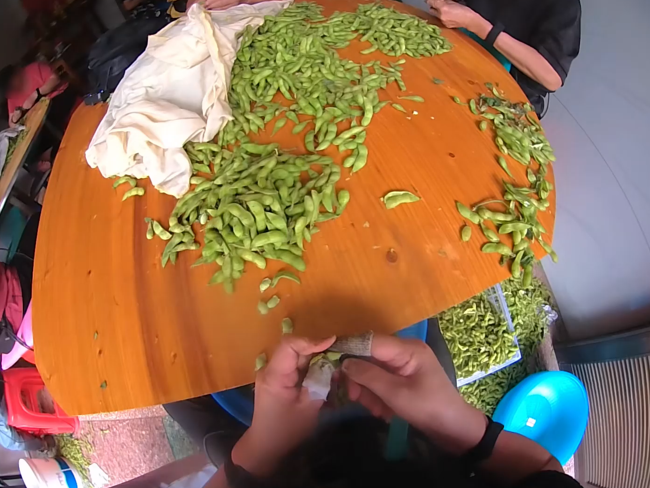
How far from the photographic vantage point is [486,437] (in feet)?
0.662

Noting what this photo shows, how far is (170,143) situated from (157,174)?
53 millimetres

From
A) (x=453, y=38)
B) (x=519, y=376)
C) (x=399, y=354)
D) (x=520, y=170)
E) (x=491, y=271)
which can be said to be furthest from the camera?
(x=519, y=376)

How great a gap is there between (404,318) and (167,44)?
0.567m

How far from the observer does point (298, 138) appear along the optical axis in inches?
16.22

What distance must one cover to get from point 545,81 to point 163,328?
94.4 centimetres

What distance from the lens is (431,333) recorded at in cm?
52.9

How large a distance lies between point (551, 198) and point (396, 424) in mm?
401

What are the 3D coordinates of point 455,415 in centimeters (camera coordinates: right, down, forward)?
(11.4, 14.9, 19.9)

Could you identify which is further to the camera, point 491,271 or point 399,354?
point 491,271

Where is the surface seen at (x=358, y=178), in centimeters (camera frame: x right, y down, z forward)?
(4.4, -8.7, 37.5)

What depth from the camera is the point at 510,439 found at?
0.207 metres

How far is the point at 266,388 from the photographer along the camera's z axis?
0.224 metres

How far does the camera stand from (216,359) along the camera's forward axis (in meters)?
0.304

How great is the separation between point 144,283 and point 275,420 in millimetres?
271

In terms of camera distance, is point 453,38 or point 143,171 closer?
point 143,171

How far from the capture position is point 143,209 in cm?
40.2

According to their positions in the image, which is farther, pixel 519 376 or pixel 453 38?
pixel 519 376

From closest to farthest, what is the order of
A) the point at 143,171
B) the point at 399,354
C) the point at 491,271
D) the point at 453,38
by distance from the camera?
the point at 399,354
the point at 491,271
the point at 143,171
the point at 453,38

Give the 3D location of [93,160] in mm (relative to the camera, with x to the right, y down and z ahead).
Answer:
(-486, -184, 440)

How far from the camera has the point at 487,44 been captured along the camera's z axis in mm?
532

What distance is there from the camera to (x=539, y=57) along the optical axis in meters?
0.430

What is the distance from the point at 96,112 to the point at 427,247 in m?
0.914
